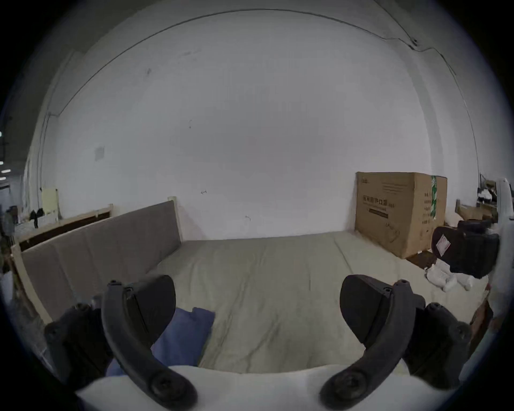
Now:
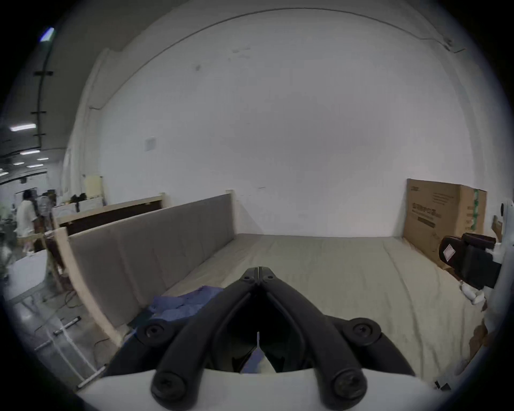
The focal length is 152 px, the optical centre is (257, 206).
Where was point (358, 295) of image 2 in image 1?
[302, 297]
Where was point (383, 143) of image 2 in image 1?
[329, 138]
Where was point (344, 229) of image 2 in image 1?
[292, 227]
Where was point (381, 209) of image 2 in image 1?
[329, 204]
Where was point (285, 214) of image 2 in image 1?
[228, 217]
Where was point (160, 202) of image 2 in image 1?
[108, 214]
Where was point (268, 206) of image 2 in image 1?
[211, 210]
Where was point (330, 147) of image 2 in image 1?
[271, 145]
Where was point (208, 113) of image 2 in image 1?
[151, 118]
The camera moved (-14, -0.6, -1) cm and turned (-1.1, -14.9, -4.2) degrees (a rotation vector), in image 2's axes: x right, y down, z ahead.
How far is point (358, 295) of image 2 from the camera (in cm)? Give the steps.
Same point in image 1: (302, 297)
Lens distortion: too large to triangulate
Estimated depth ≈ 45.8 cm
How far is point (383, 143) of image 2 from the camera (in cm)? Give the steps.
Same point in image 1: (329, 138)
Lens distortion: too large to triangulate
Estimated depth ≈ 85.5 cm
